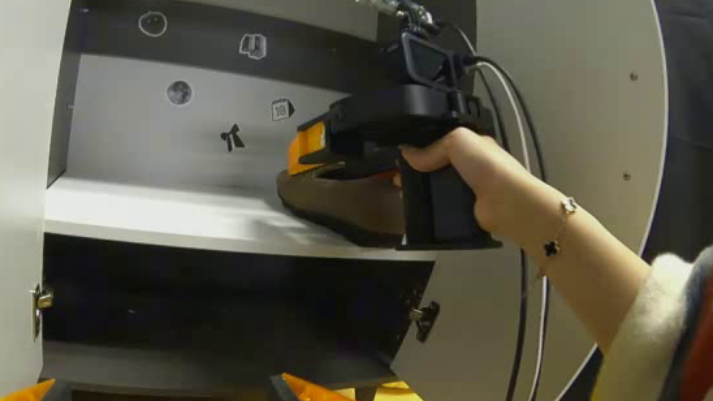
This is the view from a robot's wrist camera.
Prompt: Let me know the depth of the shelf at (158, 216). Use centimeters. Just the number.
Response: 40

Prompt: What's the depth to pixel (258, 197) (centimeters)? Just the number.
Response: 63

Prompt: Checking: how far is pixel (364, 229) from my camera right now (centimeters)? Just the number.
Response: 45

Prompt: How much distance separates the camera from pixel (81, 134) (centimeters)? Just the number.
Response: 51

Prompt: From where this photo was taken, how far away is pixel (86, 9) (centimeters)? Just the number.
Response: 44

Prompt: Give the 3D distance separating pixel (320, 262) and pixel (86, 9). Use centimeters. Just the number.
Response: 61

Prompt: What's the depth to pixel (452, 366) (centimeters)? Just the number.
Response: 46

